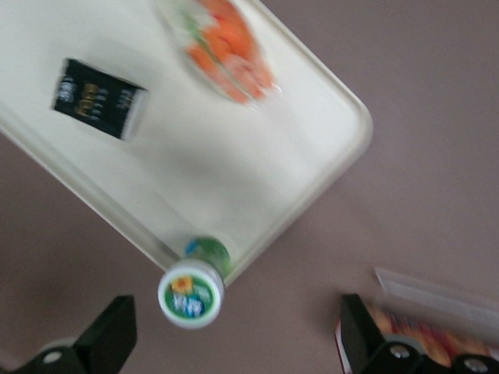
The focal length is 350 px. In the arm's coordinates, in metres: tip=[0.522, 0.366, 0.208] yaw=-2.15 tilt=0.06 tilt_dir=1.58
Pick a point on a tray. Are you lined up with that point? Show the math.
Tray: pixel (214, 167)
Where the gripper would land: (264, 194)
Offset right in the picture ≈ -0.052 m
Offset up in the picture ≈ 0.029 m
Picture right, in the arm's axes = (cos(yaw), sin(yaw)) = (cos(-2.15), sin(-2.15)) = (-0.547, -0.837)
Picture up, in the arm's axes = (-sin(yaw), cos(yaw)) = (0.837, -0.547)
Move = offset right × picture right + offset up × picture up = -0.052 × (-0.547, -0.837) + 0.029 × (0.837, -0.547) = (0.053, 0.028) m
Goal = tip + move = (0.522, 0.366) + (0.053, 0.028) = (0.575, 0.394) m
Distance to move = √(0.053² + 0.028²) = 0.060 m
Lined up (within 0.02 m)? 0.060 ≥ 0.02, so no
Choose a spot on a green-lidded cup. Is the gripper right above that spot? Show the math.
Green-lidded cup: pixel (191, 293)
Where the gripper would land: (264, 194)
Offset right in the picture ≈ -0.061 m
Offset up in the picture ≈ -0.068 m
Picture right, in the arm's axes = (cos(yaw), sin(yaw)) = (cos(-2.15), sin(-2.15)) = (-0.547, -0.837)
Picture up, in the arm's axes = (-sin(yaw), cos(yaw)) = (0.837, -0.547)
Move = offset right × picture right + offset up × picture up = -0.061 × (-0.547, -0.837) + (-0.068) × (0.837, -0.547) = (-0.024, 0.088) m
Goal = tip + move = (0.522, 0.366) + (-0.024, 0.088) = (0.498, 0.454) m
Distance to move = √((-0.024)² + 0.088²) = 0.091 m
Lined up (within 0.02 m)? 0.091 ≥ 0.02, so no
